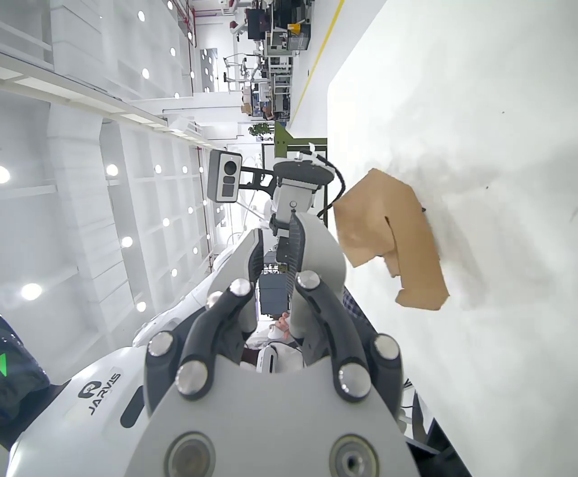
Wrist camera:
camera to the spot at 197,194 distance pls
[feet] Round it. Answer: 21
How far is the spot at 152,180 beyond the spot at 84,430 as seen from the camera (feet)? Round it. Answer: 15
What depth does the camera see the spot at 124,226 at (feet)? Round it. Answer: 14
